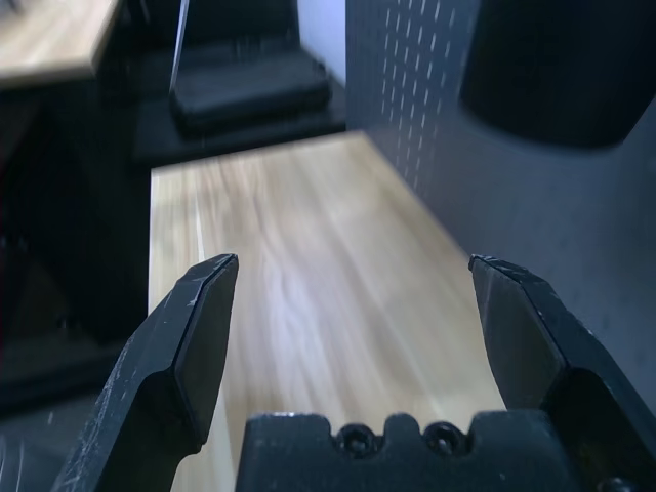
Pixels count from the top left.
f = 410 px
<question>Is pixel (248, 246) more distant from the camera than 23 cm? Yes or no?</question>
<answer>yes</answer>
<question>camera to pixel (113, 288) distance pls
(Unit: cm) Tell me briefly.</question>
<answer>About 91.7 cm from the camera.</answer>
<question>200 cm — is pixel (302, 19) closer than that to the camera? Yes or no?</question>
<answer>yes</answer>
